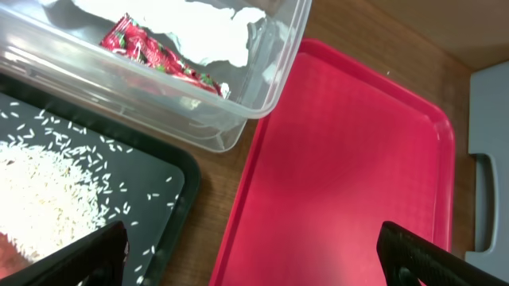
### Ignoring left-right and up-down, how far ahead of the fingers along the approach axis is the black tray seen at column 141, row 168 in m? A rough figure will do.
The black tray: 0.14 metres.

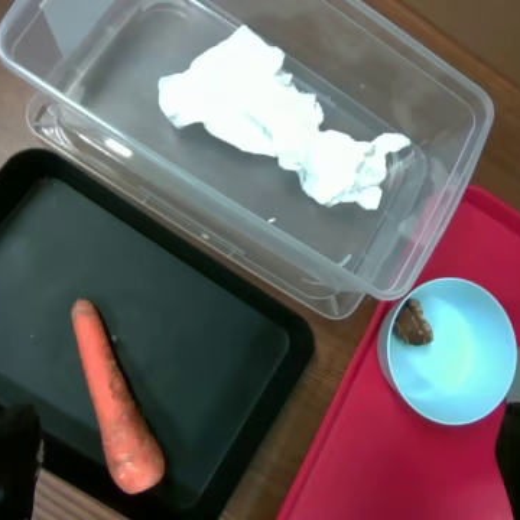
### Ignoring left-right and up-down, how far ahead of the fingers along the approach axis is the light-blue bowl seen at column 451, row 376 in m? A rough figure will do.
The light-blue bowl: 0.27 metres.

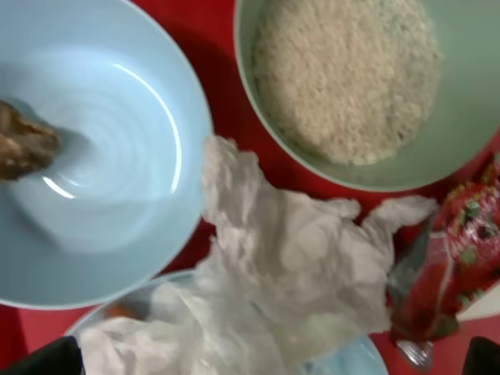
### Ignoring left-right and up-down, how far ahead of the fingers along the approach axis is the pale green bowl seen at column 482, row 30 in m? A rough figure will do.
The pale green bowl seen at column 482, row 30: 0.12 metres.

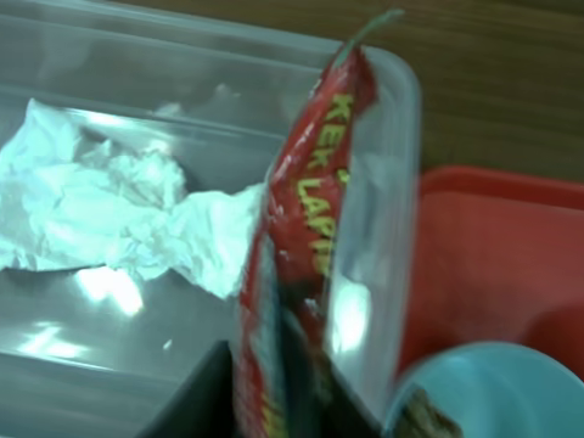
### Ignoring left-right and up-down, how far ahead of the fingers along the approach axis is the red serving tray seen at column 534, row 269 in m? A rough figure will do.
The red serving tray: 0.15 metres.

